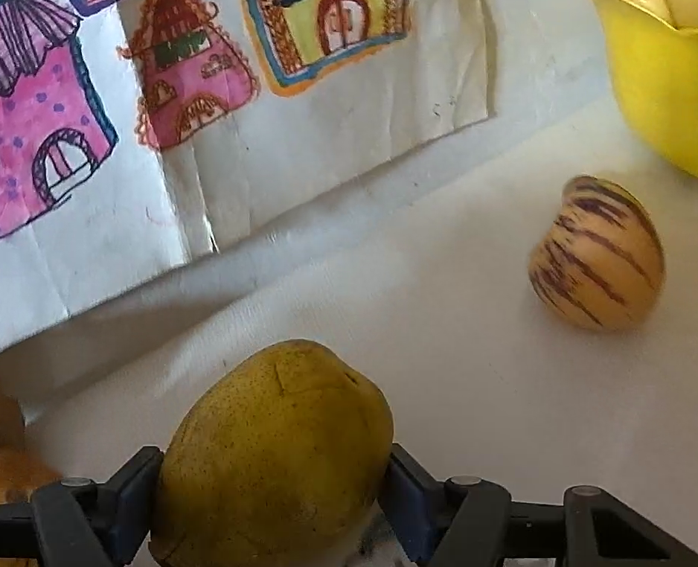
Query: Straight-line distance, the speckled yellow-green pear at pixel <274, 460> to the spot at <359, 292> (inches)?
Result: 5.3
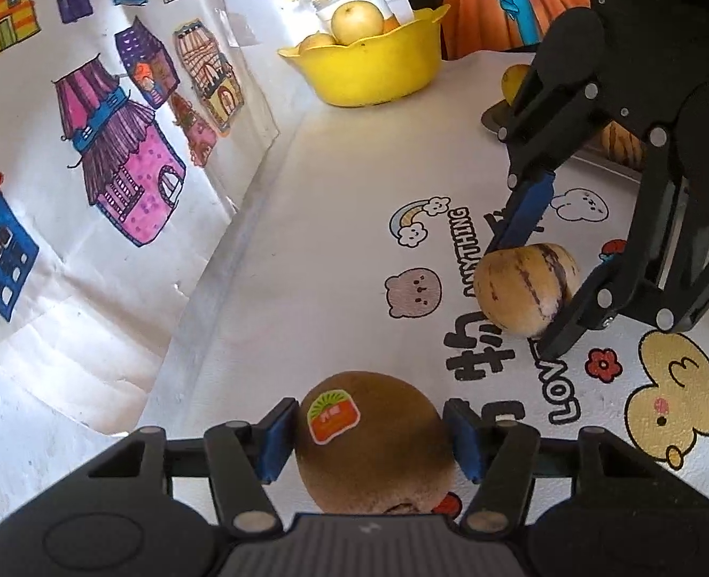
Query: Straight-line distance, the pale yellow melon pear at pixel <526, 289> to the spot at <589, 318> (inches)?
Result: 1.2
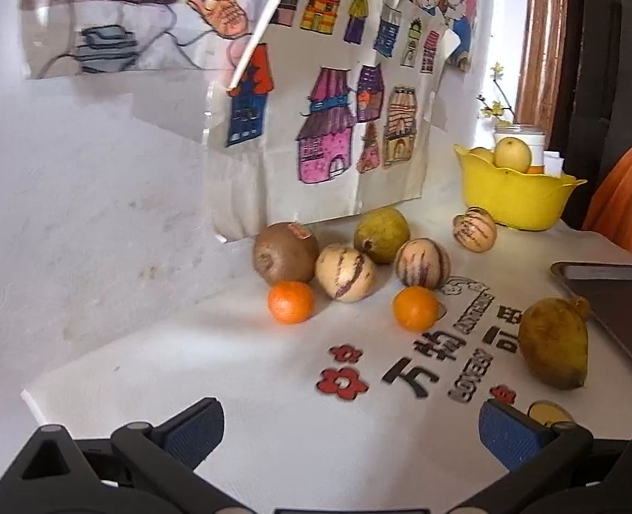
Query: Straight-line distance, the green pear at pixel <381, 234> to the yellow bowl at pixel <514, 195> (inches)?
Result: 10.6
